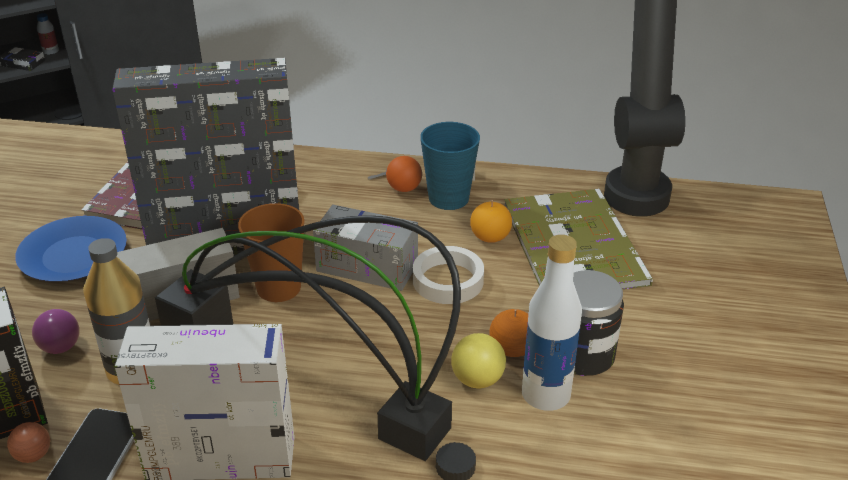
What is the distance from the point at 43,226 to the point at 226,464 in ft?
1.861

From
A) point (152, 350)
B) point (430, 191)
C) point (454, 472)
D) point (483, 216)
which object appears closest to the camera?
point (152, 350)

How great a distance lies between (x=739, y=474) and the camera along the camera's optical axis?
3.613 feet

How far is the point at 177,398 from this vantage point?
1014 mm

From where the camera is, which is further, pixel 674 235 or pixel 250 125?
pixel 674 235

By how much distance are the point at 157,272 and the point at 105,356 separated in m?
0.133

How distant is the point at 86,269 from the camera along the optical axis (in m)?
1.377

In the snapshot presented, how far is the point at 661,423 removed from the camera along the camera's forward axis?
116.2 centimetres

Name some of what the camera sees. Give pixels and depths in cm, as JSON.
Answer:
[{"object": "bottle", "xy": [553, 330], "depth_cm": 109.9}]

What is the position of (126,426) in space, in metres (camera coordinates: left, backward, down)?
(0.348, -1.145, 0.218)

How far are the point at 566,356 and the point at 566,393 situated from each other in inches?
2.60

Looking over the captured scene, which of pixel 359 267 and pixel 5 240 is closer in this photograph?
pixel 359 267

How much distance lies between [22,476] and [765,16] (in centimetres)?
374.0

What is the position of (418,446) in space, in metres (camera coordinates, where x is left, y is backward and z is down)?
(0.006, -1.104, 0.233)

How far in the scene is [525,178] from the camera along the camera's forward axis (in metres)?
1.578

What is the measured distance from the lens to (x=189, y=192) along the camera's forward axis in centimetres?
133.4

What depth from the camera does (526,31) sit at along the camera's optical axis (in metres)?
3.981

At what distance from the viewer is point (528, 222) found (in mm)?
1460
